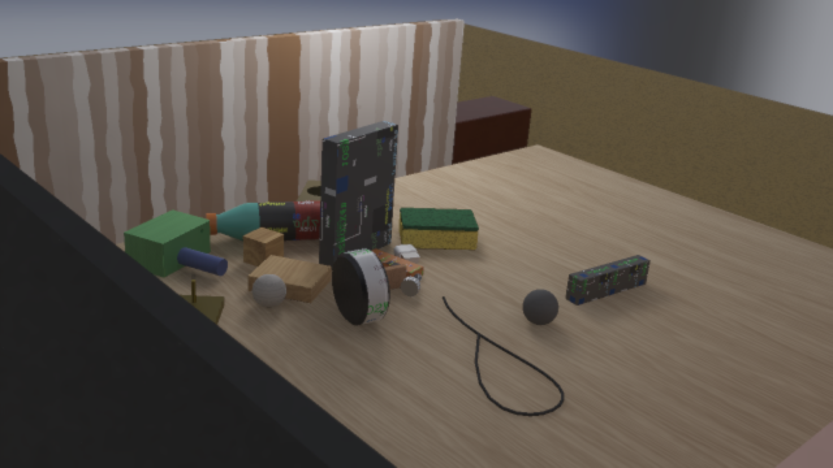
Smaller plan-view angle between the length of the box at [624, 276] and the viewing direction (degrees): 53
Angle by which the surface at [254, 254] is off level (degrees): 90
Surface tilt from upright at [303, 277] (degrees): 90
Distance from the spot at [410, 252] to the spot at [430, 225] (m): 0.06
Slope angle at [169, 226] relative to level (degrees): 0
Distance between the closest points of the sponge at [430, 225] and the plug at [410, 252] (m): 0.01
